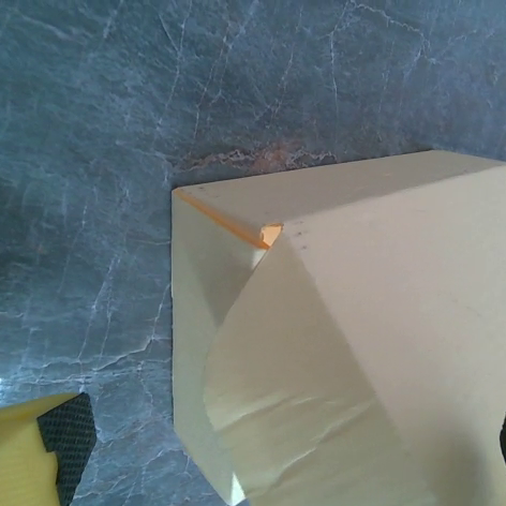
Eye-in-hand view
up or down in the cam view to aim at the paper box at (368, 306)
=> up
does the gripper need to shift left to line up with the paper box at (368, 306)
Answer yes or no.
=> No.
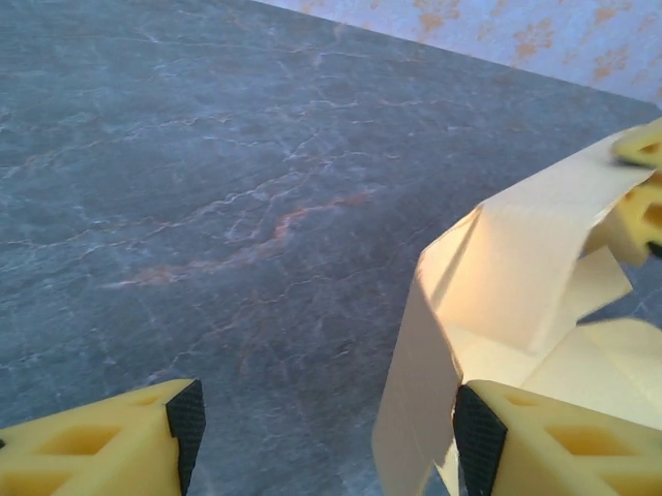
does the gripper need to shift left to line up with the paper box at (502, 289)
Answer yes or no.
=> No.
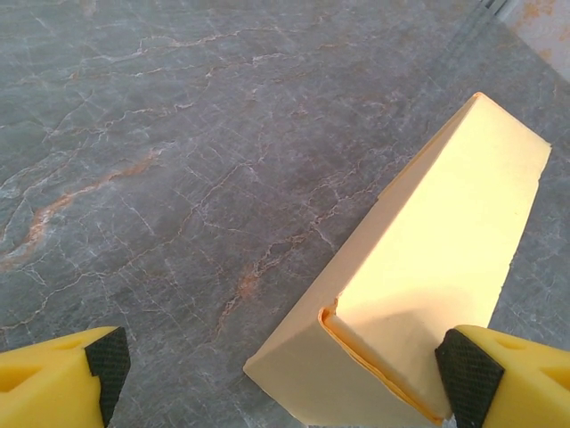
does the gripper need to shift left to line up with the paper box at (420, 269)
Answer yes or no.
=> No.
